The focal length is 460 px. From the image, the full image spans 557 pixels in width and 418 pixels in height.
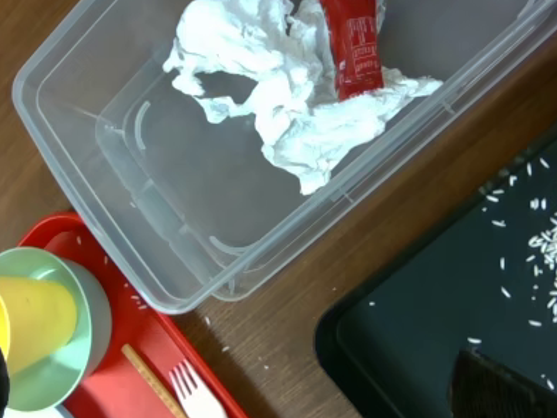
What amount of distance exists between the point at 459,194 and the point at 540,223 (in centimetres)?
4.7

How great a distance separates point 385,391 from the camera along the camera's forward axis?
30.6 cm

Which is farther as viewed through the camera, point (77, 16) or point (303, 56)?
point (303, 56)

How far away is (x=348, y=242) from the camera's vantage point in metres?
0.32

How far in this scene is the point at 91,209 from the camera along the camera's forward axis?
25.2 cm

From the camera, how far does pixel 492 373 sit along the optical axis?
8.6 centimetres

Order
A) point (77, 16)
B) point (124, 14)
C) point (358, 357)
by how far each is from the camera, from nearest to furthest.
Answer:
point (77, 16), point (124, 14), point (358, 357)

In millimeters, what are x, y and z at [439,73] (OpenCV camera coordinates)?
(104, -89, 311)

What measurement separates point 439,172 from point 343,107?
2.96 inches

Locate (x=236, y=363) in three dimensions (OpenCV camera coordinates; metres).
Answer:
(-0.031, 0.110, 0.330)

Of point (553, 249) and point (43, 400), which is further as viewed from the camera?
point (43, 400)

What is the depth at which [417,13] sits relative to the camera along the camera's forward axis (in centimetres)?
31.7

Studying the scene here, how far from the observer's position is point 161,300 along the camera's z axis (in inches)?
9.34

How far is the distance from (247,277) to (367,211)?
0.309ft

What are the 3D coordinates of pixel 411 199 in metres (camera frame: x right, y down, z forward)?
(0.085, -0.006, 0.312)

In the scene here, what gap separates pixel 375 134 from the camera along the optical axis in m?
0.30

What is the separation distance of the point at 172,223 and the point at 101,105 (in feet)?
0.35

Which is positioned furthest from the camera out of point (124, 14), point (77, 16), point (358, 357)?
point (358, 357)

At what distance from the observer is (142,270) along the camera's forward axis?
247 mm

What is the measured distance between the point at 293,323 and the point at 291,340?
0.038 feet

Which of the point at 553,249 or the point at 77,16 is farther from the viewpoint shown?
the point at 553,249

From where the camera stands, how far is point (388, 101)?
0.29 m

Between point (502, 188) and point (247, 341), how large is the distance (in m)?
0.19
